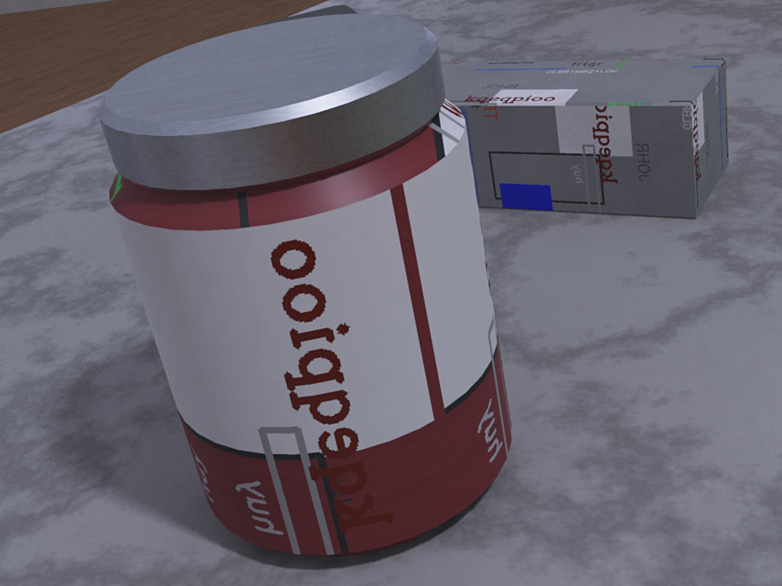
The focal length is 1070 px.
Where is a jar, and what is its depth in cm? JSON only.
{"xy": [315, 278], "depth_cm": 20.6}
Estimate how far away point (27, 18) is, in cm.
445.3
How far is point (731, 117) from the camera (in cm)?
43.7
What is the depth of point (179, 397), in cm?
23.9
